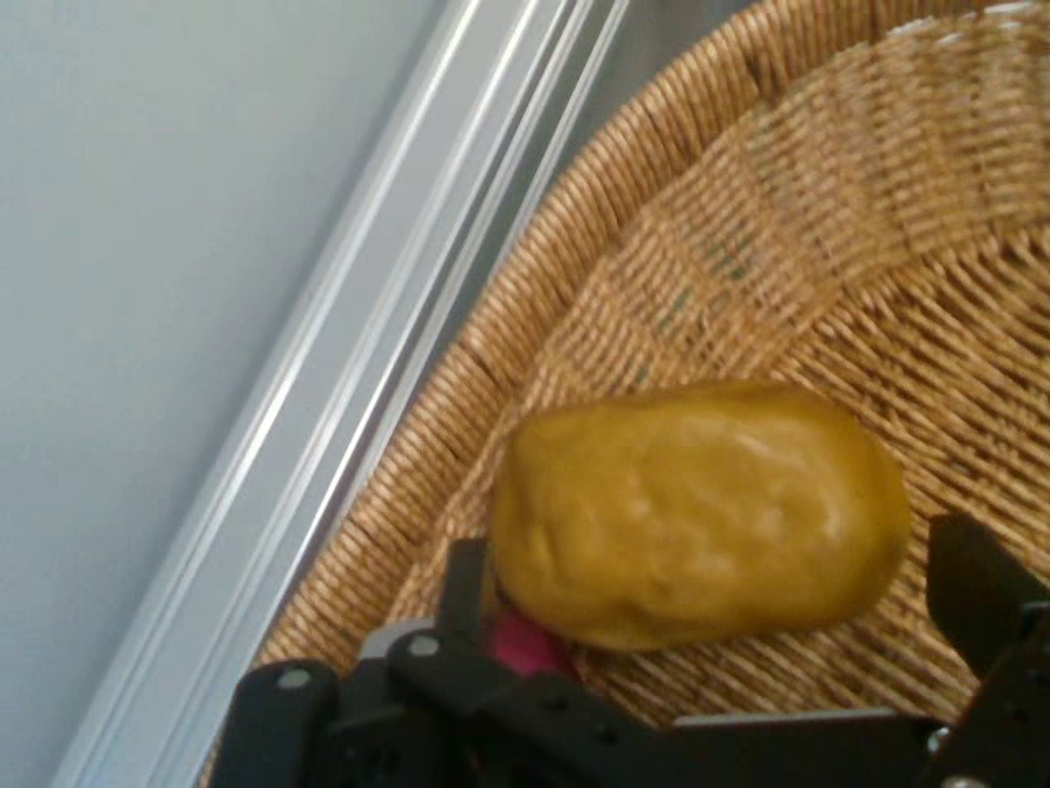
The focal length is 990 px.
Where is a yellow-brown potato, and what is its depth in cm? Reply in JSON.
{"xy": [698, 514], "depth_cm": 20.2}
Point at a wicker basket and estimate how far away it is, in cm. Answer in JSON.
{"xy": [788, 215], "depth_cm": 26.2}
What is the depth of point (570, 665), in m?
0.237
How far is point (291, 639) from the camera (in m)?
0.216
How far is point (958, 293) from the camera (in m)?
0.254
